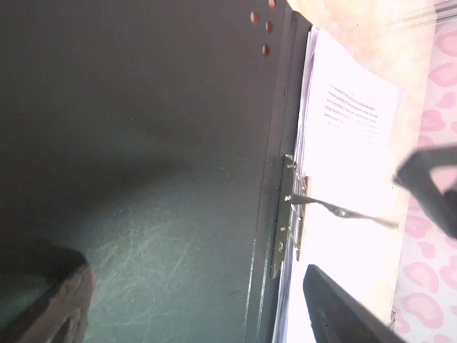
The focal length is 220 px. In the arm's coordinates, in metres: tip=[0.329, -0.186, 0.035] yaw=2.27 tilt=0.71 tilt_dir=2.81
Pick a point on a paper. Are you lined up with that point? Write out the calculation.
Paper: at (351, 103)
Where the gripper would land, going straight down: (162, 248)
Gap right in the image ~ 0.248 m
Gap up in the image ~ 0.082 m
Image right, in the arm's axes = (cos(yaw), sin(yaw)) = (cos(2.27), sin(2.27)) = (-0.644, 0.765)
Image up, in the arm's axes = (-sin(yaw), cos(yaw)) = (-0.765, -0.644)
Move = gap right * image right + gap up * image up = 0.248 * (-0.644, 0.765) + 0.082 * (-0.765, -0.644) = (-0.222, 0.137) m
Target = tip + move = (0.329, -0.186) + (-0.222, 0.137) = (0.107, -0.049) m
Length of the move = sqrt((-0.222)**2 + 0.137**2) = 0.261 m
Lined up (within 0.02 m)? 0.261 >= 0.02, so no
